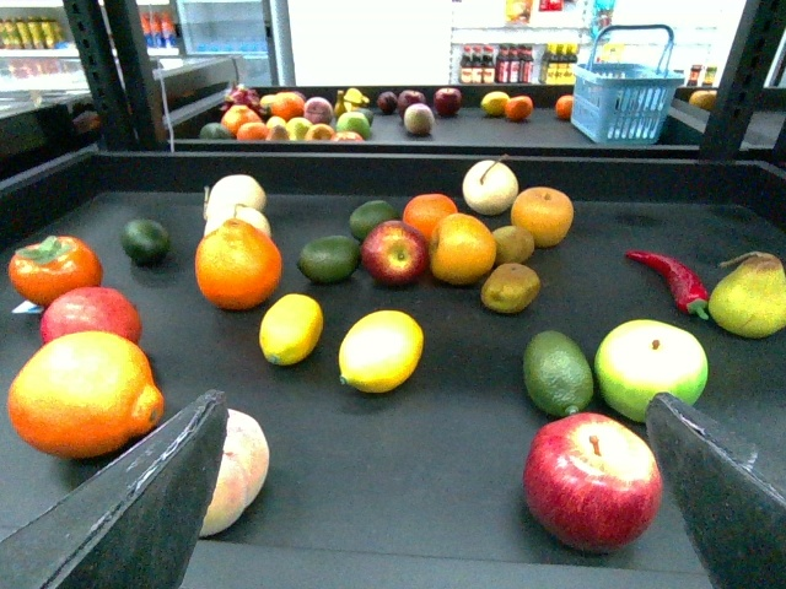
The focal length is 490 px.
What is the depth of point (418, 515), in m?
0.348
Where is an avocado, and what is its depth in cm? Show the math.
Location: (559, 372)
Edges: (524, 384), (587, 363)
Apparent size = sqrt((587 - 524)^2 + (384 - 363)^2) = 66 px
Physical size ≈ 5.6 cm
Depth = focal length * physical size / apparent size = 490 * 5.6 / 66 = 41.6 cm
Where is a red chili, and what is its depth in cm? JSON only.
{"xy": [669, 280], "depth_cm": 61.6}
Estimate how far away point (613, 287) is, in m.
0.632
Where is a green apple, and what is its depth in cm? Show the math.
Location: (651, 362)
Edges: (598, 385), (703, 347)
Apparent size = sqrt((703 - 598)^2 + (385 - 347)^2) = 112 px
Physical size ≈ 8.9 cm
Depth = focal length * physical size / apparent size = 490 * 8.9 / 112 = 38.9 cm
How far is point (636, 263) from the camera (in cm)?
68.9
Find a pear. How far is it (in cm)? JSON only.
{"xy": [748, 296], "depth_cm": 50.1}
